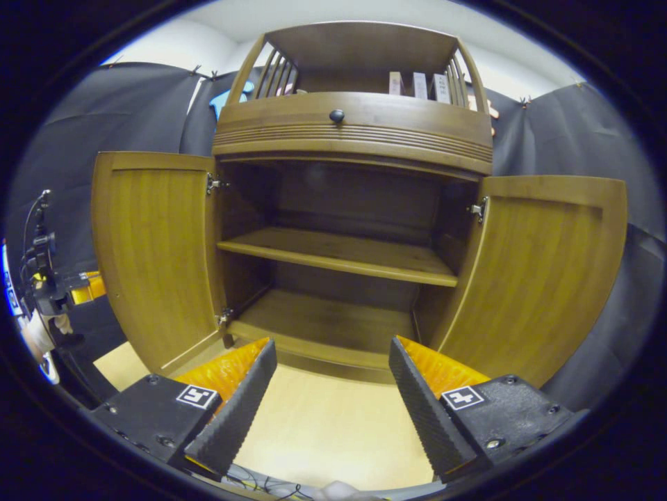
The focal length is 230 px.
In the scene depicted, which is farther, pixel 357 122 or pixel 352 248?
pixel 352 248

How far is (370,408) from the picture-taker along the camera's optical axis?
360 millimetres

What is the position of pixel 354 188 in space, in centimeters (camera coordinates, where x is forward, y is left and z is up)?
(63.6, -6.3, 20.8)

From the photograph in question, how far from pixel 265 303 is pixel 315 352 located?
261mm

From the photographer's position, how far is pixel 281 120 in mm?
319

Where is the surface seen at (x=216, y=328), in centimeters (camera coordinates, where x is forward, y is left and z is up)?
(44.6, 27.9, -21.0)

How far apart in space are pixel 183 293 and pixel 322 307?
1.421 feet

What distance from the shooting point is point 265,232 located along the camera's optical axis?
0.57 metres

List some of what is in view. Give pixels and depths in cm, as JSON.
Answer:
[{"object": "bench", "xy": [331, 424], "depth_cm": 30.9}]

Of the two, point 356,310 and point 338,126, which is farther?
point 356,310

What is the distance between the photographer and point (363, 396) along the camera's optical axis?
1.292ft

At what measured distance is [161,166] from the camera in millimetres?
246

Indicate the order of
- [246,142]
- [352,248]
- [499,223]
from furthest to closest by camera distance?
[352,248]
[246,142]
[499,223]

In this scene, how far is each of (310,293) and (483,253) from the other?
1.939 feet

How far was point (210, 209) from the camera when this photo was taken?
15.20 inches

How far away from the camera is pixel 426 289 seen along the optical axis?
1.836ft

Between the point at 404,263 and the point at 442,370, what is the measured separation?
0.35 meters

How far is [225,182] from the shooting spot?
1.348 ft
